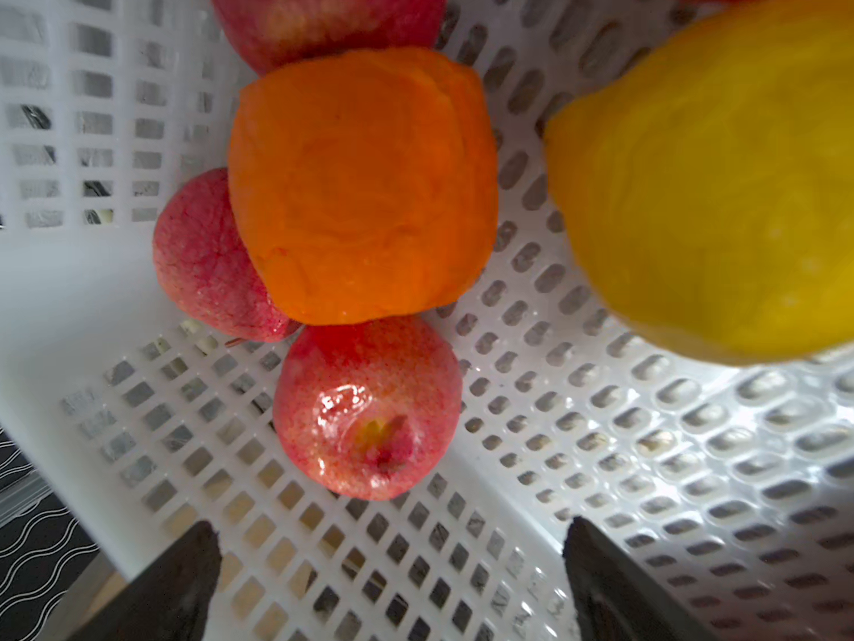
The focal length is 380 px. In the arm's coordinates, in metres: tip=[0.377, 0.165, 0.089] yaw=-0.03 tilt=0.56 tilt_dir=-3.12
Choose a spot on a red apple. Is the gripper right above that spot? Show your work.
Red apple: pixel (364, 406)
Spot straight below the gripper: (440, 460)
Offset right in the image ≈ -0.019 m
Offset up in the image ≈ 0.020 m
Image right, in the arm's axes = (cos(yaw), sin(yaw)) = (cos(-0.03), sin(-0.03)) = (1.000, -0.030)
Image up, in the arm's axes = (-sin(yaw), cos(yaw)) = (0.030, 1.000)
Move = offset right × image right + offset up × image up = -0.019 × (1.000, -0.030) + 0.020 × (0.030, 1.000) = (-0.018, 0.021) m
New position = tip + move = (0.377, 0.165) + (-0.018, 0.021) = (0.359, 0.186) m
Length of the move = √((-0.018)² + 0.021²) = 0.028 m
Lined up (within 0.02 m)? 0.028 ≥ 0.02, so no
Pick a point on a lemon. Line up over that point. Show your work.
Lemon: pixel (751, 181)
Spot straight below the gripper: (440, 460)
Offset right in the image ≈ 0.044 m
Offset up in the image ≈ 0.081 m
Image right, in the arm's axes = (cos(yaw), sin(yaw)) = (cos(-0.03), sin(-0.03)) = (1.000, -0.030)
Image up, in the arm's axes = (-sin(yaw), cos(yaw)) = (0.030, 1.000)
Move = offset right × image right + offset up × image up = 0.044 × (1.000, -0.030) + 0.081 × (0.030, 1.000) = (0.046, 0.080) m
New position = tip + move = (0.377, 0.165) + (0.046, 0.080) = (0.423, 0.245) m
Length of the move = √(0.046² + 0.080²) = 0.092 m
Already lined up (within 0.02 m)? 0.092 ≥ 0.02, so no
